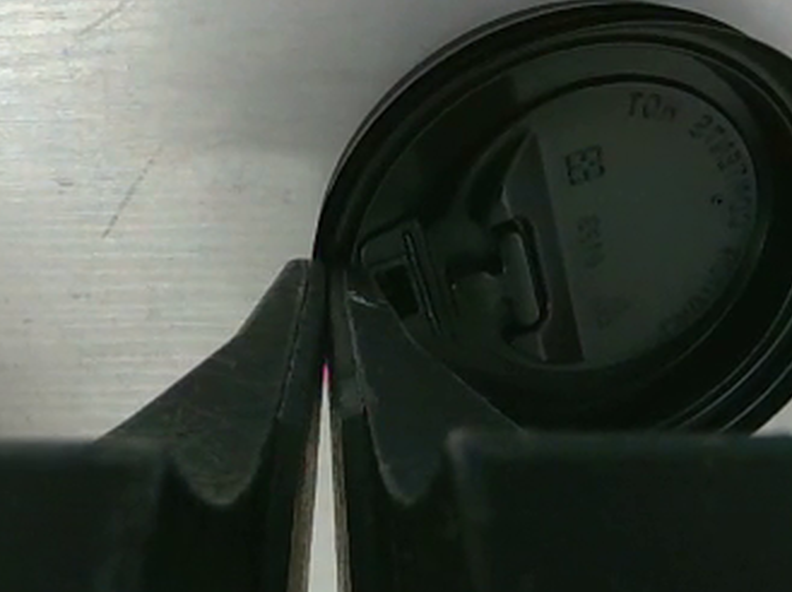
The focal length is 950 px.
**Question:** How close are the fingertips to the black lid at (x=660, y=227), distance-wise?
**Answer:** My estimate: 6.4 centimeters.

